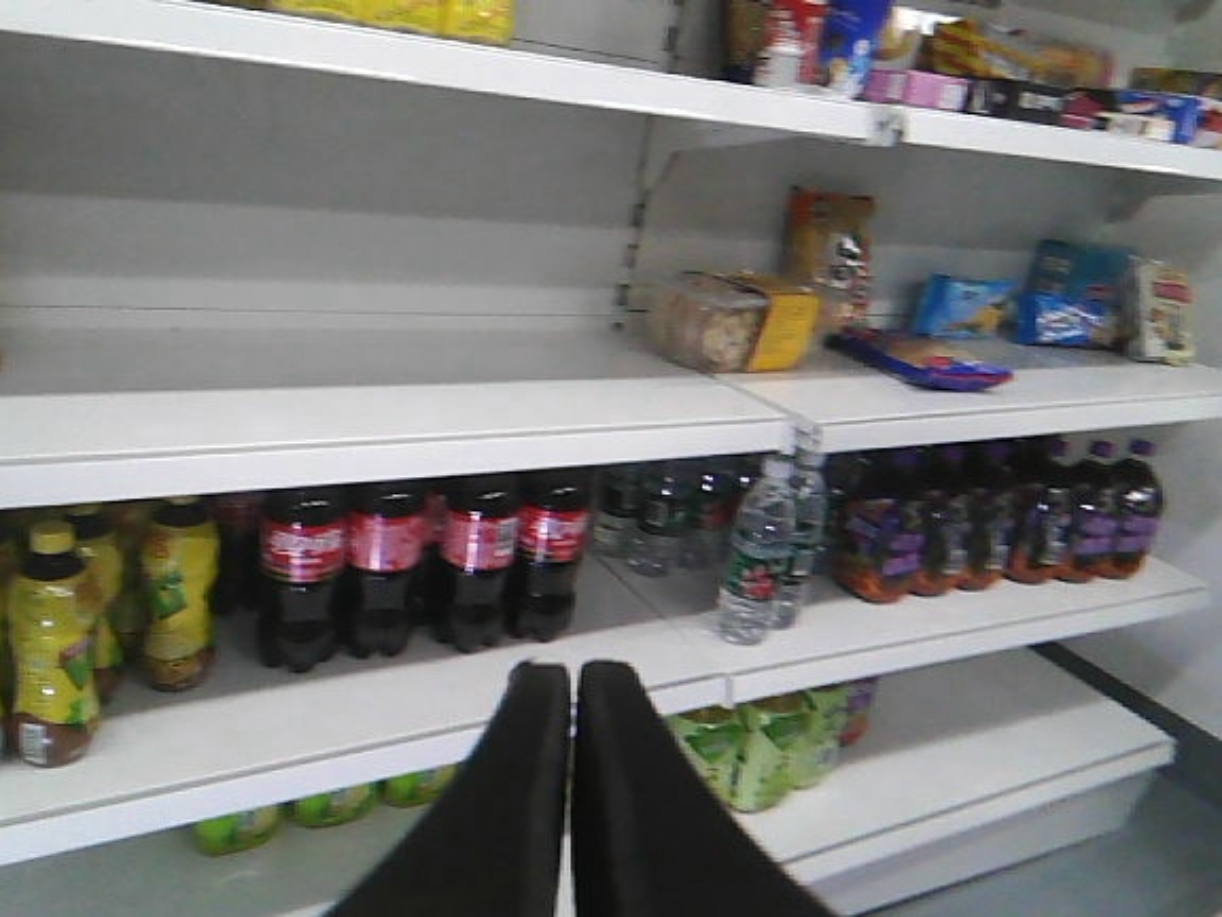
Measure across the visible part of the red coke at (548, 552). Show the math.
True span ≈ 6.7 cm
Edge pixels: (518, 549), (579, 557)
Apparent span = √((579 − 518)² + (557 − 549)²) = 62 px
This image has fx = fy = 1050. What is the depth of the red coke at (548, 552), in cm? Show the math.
Distance = focal length × true span / apparent span = 1050 × 6.7 / 62 = 113.5 cm
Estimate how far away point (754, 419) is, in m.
1.03
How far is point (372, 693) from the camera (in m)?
1.02
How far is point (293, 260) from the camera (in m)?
1.09
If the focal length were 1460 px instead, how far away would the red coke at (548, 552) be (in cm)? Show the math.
Distance = focal length × true span / apparent span = 1460 × 6.7 / 62 = 157.8 cm
